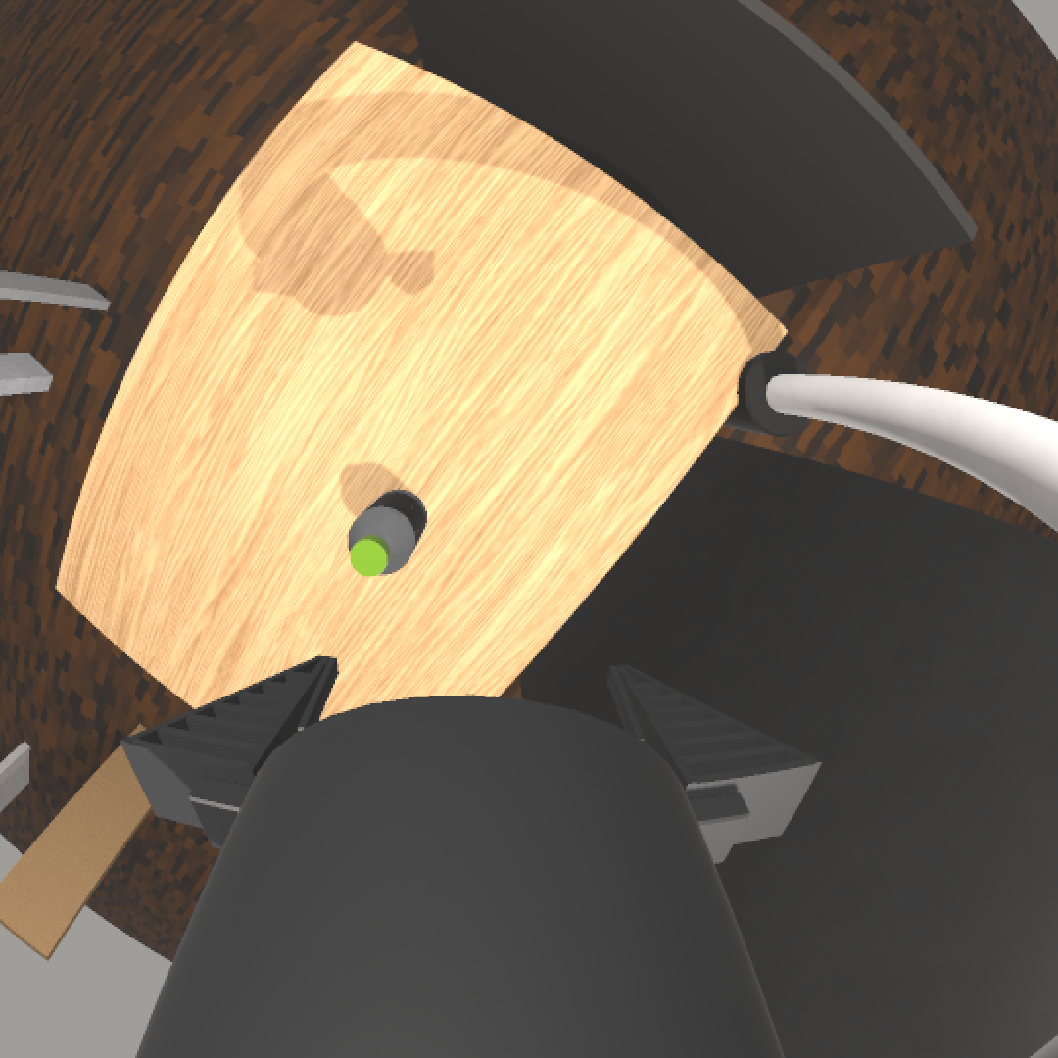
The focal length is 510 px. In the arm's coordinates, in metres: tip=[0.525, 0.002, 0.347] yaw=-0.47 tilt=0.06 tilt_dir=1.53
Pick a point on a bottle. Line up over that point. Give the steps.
Bottle: pixel (386, 533)
Spot straight below the gripper: (490, 459)
Error right in the picture ~ -0.079 m
Error up in the picture ~ -0.048 m
Picture right, in the arm's axes = (cos(yaw), sin(yaw)) = (cos(-0.47), sin(-0.47)) = (0.892, -0.453)
Picture up, in the arm's axes = (-sin(yaw), cos(yaw)) = (0.453, 0.892)
Move = error right * picture right + error up * picture up = -0.079 * (0.892, -0.453) + (-0.048) * (0.453, 0.892) = (-0.092, -0.007) m
Target = tip + move = (0.525, 0.002) + (-0.092, -0.007) = (0.433, -0.005) m
Distance to move = sqrt((-0.092)**2 + (-0.007)**2) = 0.092 m
Lined up before the move (within 0.02 m)? 0.092 >= 0.02, so no
